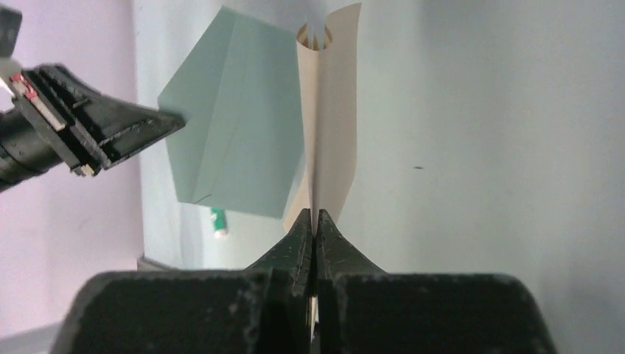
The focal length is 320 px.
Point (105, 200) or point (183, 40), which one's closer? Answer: point (183, 40)
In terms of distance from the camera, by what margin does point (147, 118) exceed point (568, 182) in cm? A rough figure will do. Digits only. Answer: 8
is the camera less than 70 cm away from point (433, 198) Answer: Yes.
